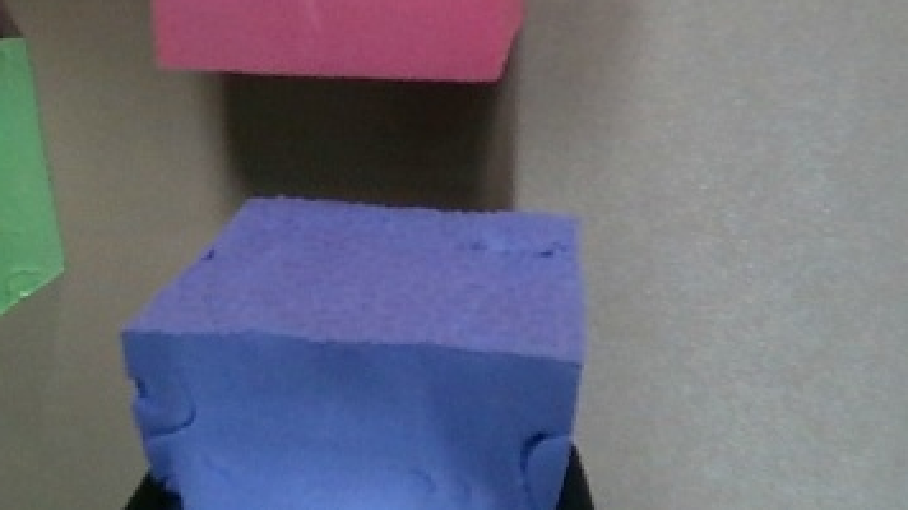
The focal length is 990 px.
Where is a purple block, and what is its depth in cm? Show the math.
Location: (355, 376)
Edges: (152, 463), (559, 486)
Apparent size = √((559 − 152)² + (486 − 463)²) = 408 px
Actual size ≈ 5.4 cm
Distance = focal length × actual size / apparent size = 990 × 5.4 / 408 = 13.1 cm
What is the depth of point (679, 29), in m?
0.21
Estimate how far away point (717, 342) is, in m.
0.23
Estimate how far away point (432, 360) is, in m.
0.12
